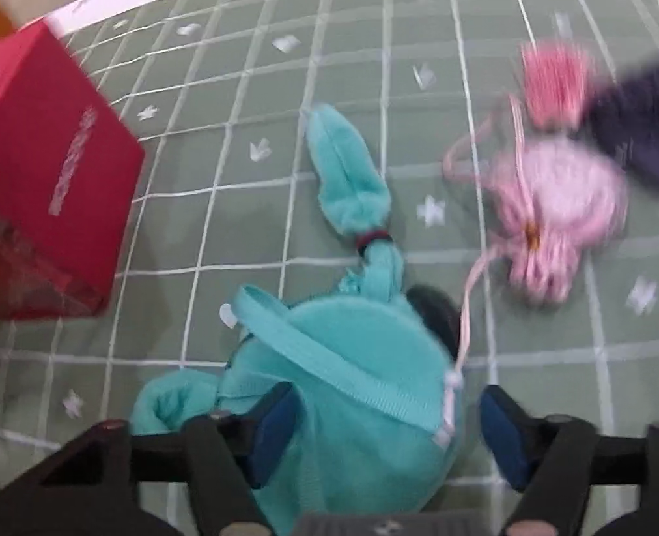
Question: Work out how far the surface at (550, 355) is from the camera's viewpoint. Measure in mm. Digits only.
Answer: 186

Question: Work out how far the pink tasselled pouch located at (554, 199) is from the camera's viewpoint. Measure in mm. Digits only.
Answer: 191

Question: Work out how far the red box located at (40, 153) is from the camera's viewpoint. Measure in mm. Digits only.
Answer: 203

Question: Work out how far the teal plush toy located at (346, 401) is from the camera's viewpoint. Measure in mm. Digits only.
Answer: 138

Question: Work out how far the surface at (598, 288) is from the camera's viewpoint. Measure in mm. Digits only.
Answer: 193

